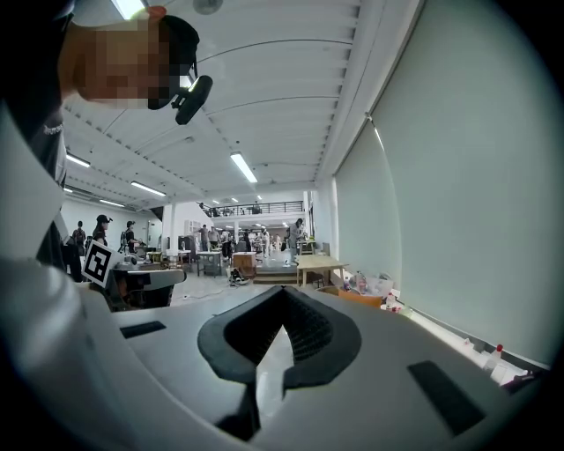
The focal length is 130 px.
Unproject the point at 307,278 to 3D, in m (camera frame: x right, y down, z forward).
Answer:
(0.479, 1.133, 2.423)

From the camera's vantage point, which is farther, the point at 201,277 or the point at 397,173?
the point at 201,277

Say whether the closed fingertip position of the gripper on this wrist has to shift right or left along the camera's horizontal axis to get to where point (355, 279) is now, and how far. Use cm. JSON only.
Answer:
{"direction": "right", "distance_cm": 101.9}

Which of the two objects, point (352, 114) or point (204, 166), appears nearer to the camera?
point (352, 114)

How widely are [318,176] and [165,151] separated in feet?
11.94

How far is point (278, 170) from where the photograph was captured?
3.33m

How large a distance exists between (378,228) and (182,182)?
4.73 meters

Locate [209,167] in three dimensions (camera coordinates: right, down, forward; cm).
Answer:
(-177.9, -127.7, 289.7)

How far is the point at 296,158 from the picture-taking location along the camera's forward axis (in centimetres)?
280.6

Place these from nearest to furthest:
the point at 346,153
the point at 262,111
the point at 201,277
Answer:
the point at 262,111 < the point at 346,153 < the point at 201,277

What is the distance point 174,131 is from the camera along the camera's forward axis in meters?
1.58

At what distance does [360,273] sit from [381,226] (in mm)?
696

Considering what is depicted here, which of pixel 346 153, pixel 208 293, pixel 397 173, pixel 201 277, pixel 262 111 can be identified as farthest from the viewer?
pixel 201 277

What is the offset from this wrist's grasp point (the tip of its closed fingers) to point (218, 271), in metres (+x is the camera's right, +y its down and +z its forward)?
(-2.163, 1.697, 3.987)

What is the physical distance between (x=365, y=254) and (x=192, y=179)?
4.46 meters

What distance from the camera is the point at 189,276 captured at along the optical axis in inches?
149.26

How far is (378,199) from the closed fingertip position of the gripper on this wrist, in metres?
1.75

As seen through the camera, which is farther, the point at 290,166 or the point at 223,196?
the point at 223,196

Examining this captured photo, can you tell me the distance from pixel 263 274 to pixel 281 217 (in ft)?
7.87

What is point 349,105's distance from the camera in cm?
124.1

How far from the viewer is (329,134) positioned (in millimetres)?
2017

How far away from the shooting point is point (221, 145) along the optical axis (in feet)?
6.82

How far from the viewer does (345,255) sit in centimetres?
247.9

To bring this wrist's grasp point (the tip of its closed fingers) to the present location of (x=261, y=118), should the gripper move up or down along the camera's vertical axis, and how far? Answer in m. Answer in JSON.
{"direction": "up", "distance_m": 1.541}

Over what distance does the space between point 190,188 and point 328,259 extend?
14.348 feet

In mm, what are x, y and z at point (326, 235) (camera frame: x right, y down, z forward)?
(1127, 396, 3287)

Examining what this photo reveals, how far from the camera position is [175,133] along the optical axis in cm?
162.3
